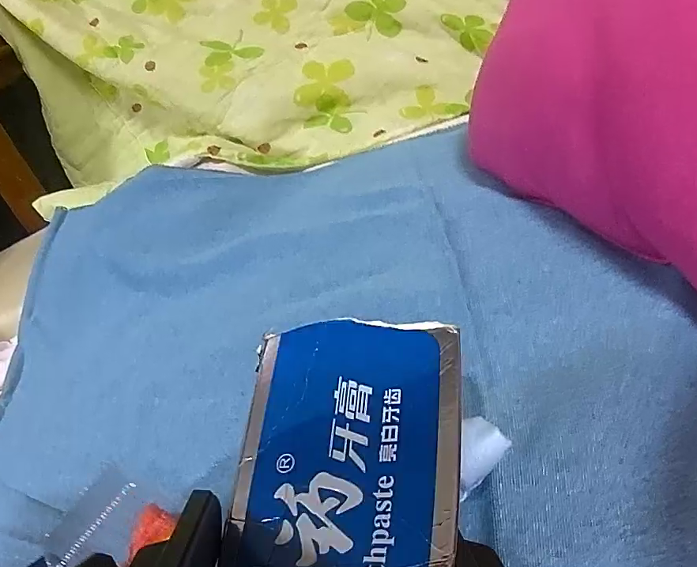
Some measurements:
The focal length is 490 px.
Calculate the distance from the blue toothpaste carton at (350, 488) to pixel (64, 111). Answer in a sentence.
Going straight from the blue toothpaste carton at (350, 488) to pixel (64, 111) covers 40.0 inches.

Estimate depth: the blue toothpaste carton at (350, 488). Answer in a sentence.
In this image, the depth of the blue toothpaste carton at (350, 488) is roughly 3.9 inches.

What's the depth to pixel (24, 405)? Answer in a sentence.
From where the picture was taken, pixel (24, 405) is about 16.6 inches away.

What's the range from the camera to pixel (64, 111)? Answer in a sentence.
Pixel (64, 111) appears at a camera distance of 32.7 inches.

